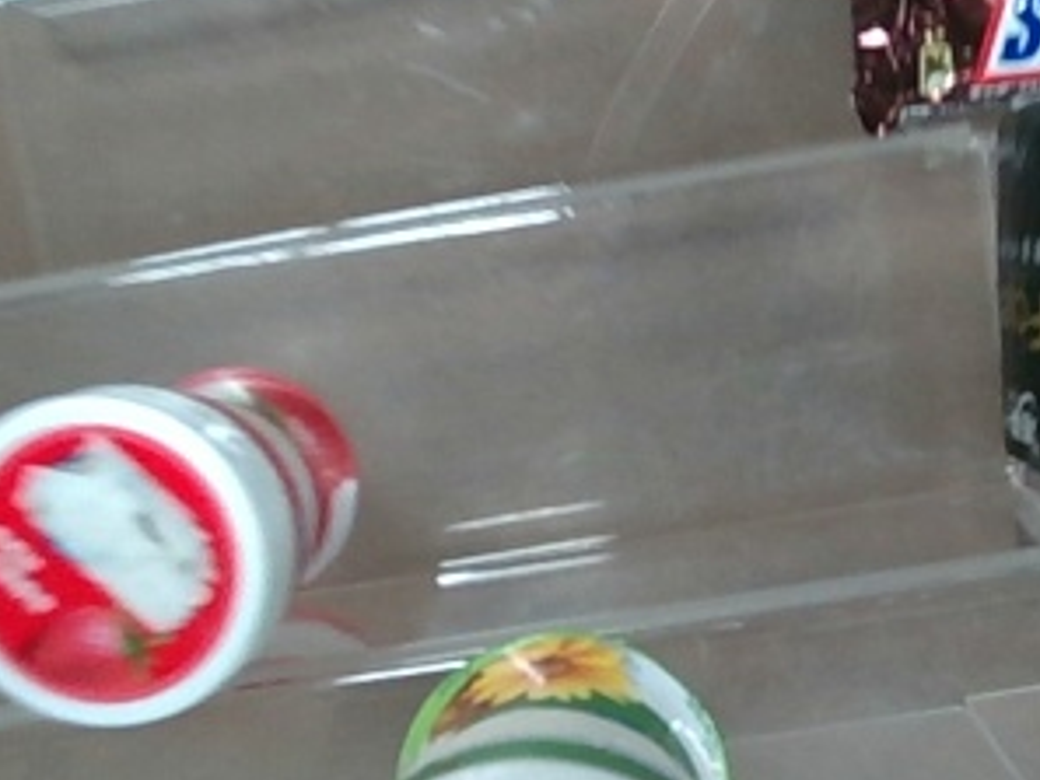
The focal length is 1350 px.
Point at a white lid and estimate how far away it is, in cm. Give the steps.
Position in the image: (110, 529)
Endpoints: (110, 390), (110, 725)
Span in pixels = 725 - 390 = 335 px
Actual span: about 5.4 cm
Depth = focal length * actual span / span in pixels = 1350 * 5.4 / 335 = 21.8 cm
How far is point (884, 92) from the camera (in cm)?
33.5
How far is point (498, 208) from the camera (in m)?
0.376
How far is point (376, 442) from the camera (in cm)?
38.1
